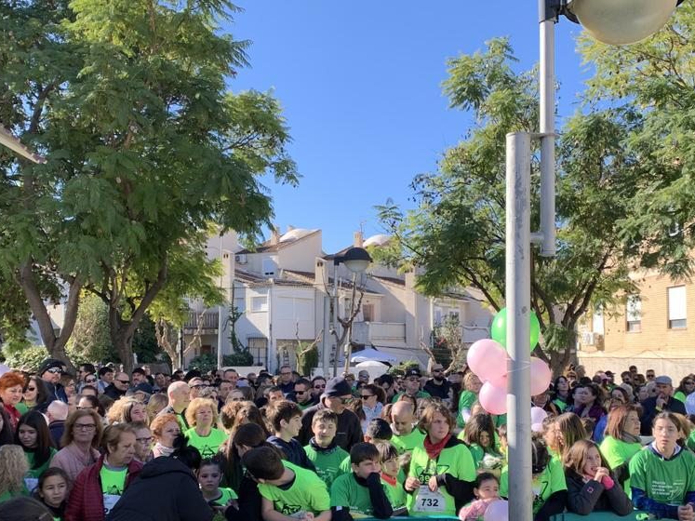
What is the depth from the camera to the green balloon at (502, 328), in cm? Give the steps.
Opposite edges: (490, 329), (540, 329)
Actual size parallel to the image plane ~ 31.0 cm
Size in the image = 540 - 490 = 50 px
Focal length ~ 790 px
Distance from the camera = focal length * actual size / size in the image = 790 * 31.0 / 50 = 489.8 cm
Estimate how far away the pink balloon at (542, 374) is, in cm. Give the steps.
Opposite edges: (534, 356), (534, 396)
Actual size parallel to the image plane ~ 30.0 cm
Size in the image = 396 - 356 = 40 px
Distance from the camera = focal length * actual size / size in the image = 790 * 30.0 / 40 = 592.5 cm
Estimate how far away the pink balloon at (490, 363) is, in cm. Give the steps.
Opposite edges: (487, 338), (487, 381)
Actual size parallel to the image plane ~ 26.5 cm
Size in the image = 381 - 338 = 43 px
Distance from the camera = focal length * actual size / size in the image = 790 * 26.5 / 43 = 486.9 cm
